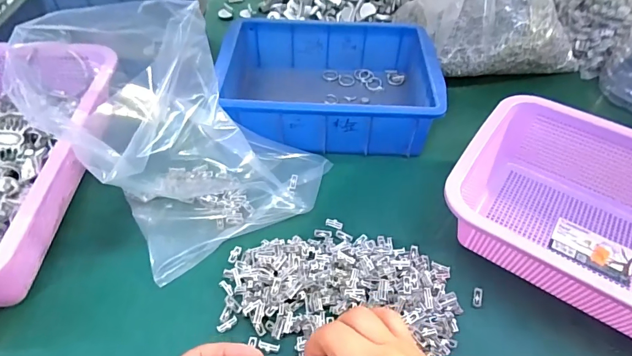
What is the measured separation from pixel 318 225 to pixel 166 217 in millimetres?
144

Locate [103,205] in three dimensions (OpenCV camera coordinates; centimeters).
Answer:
(-20.8, 2.7, 39.3)

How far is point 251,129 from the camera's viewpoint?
0.42 m

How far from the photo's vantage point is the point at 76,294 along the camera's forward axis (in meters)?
0.34

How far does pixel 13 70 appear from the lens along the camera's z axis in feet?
1.39

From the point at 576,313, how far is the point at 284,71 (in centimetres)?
42.9

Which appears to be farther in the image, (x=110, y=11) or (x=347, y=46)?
(x=347, y=46)

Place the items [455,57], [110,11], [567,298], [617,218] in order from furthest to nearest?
[455,57] > [617,218] > [567,298] > [110,11]

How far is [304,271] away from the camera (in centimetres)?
33.8

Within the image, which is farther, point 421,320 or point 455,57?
point 455,57

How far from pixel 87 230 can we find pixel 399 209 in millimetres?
300

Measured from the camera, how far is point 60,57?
0.46m

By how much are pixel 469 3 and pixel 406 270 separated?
0.40 meters

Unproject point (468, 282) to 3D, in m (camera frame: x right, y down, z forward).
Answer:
(0.132, 0.091, 0.348)

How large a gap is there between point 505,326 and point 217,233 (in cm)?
25.9

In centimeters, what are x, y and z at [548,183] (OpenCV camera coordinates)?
(24.8, 0.6, 42.8)

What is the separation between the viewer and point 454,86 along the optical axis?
1.791ft

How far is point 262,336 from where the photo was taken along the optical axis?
0.32m

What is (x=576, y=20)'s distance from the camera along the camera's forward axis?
1.826ft

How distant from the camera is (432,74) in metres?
0.44

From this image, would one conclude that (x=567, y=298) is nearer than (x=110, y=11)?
No

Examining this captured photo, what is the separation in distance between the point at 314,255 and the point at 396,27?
12.56 inches

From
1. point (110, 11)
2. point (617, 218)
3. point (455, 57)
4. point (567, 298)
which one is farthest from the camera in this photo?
point (455, 57)
